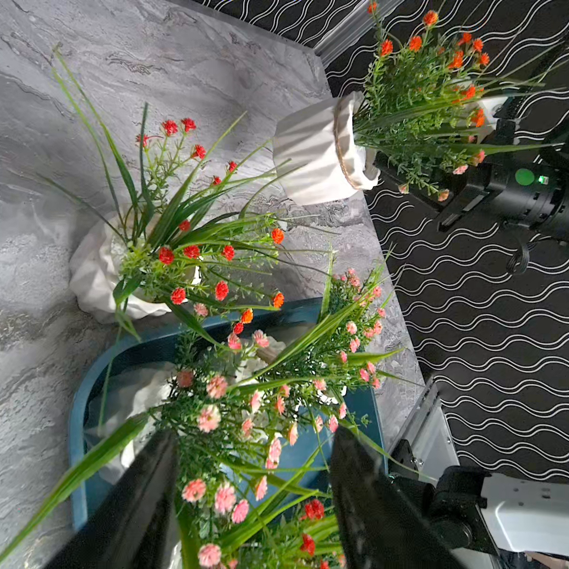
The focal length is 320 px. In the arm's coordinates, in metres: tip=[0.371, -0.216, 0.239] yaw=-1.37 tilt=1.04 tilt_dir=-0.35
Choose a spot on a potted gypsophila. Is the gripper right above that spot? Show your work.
Potted gypsophila: pixel (416, 117)
Where the gripper would land: (123, 427)
Gap right in the image ≈ 0.173 m
Gap up in the image ≈ 0.225 m
Image right, in the arm's axes = (cos(yaw), sin(yaw)) = (cos(-1.37), sin(-1.37)) = (0.199, -0.980)
Image up, in the arm's axes = (-sin(yaw), cos(yaw)) = (0.980, 0.199)
Move = gap right * image right + gap up * image up = 0.173 * (0.199, -0.980) + 0.225 * (0.980, 0.199) = (0.255, -0.125) m
New position = tip + move = (0.371, -0.216) + (0.255, -0.125) = (0.626, -0.341) m
Length of the move = sqrt(0.255^2 + (-0.125)^2) = 0.284 m
Lined up (within 0.02 m)? 0.284 >= 0.02, so no
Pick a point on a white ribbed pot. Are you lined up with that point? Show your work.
White ribbed pot: pixel (330, 169)
Where the gripper would land: (123, 427)
Gap right in the image ≈ 0.155 m
Gap up in the image ≈ 0.209 m
Image right, in the arm's axes = (cos(yaw), sin(yaw)) = (cos(-1.37), sin(-1.37)) = (0.199, -0.980)
Image up, in the arm's axes = (-sin(yaw), cos(yaw)) = (0.980, 0.199)
Move = gap right * image right + gap up * image up = 0.155 * (0.199, -0.980) + 0.209 * (0.980, 0.199) = (0.236, -0.110) m
New position = tip + move = (0.371, -0.216) + (0.236, -0.110) = (0.607, -0.326) m
Length of the move = sqrt(0.236^2 + (-0.110)^2) = 0.260 m
Lined up (within 0.02 m)? 0.260 >= 0.02, so no
